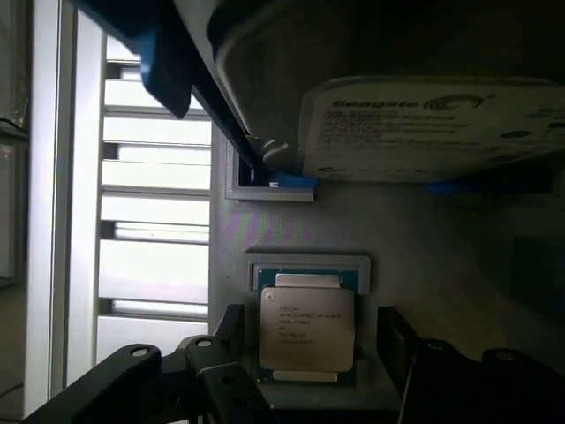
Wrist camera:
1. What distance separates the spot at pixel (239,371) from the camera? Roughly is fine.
9 cm.
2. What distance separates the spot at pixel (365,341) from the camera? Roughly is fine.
17 cm.
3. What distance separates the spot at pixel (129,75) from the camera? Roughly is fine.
18 cm.
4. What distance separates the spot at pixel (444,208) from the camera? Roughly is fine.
16 cm.
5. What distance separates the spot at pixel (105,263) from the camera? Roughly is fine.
18 cm.
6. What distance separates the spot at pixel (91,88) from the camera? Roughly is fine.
17 cm.
